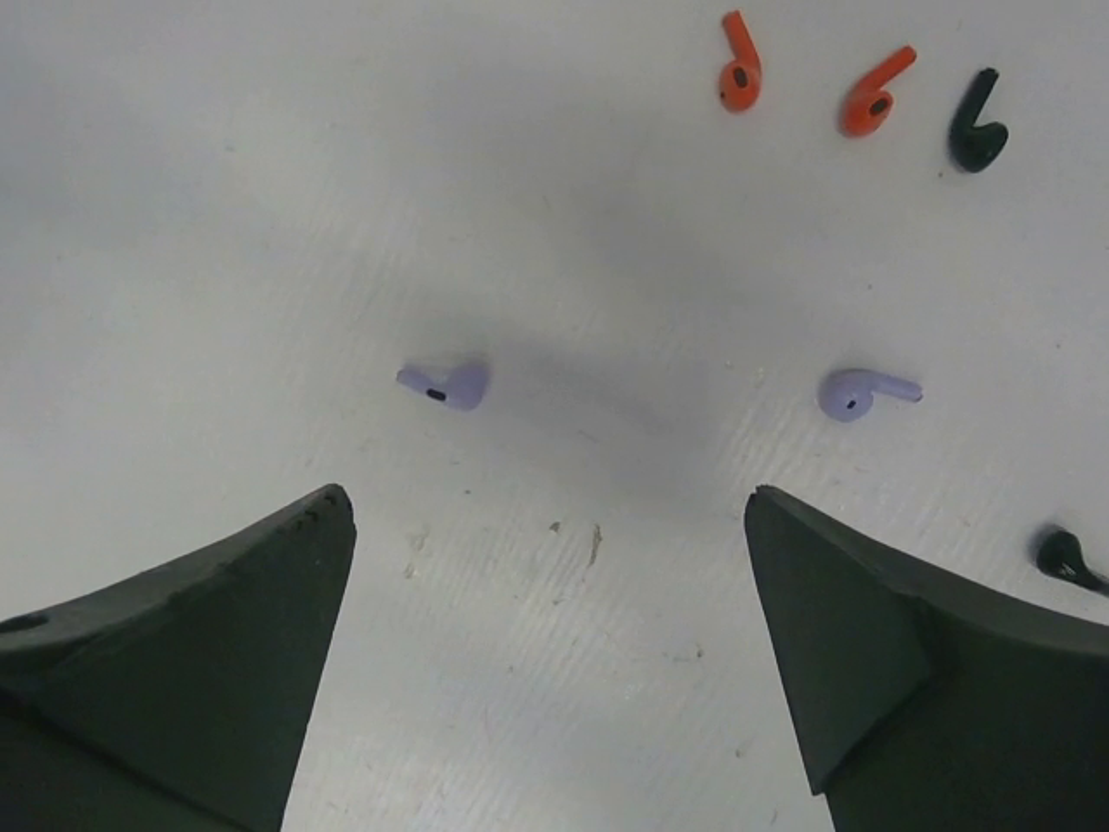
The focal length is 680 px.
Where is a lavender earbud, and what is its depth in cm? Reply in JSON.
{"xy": [849, 390], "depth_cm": 22.6}
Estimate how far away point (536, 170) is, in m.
0.236
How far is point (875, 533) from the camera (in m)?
0.240
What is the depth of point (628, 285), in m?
0.237
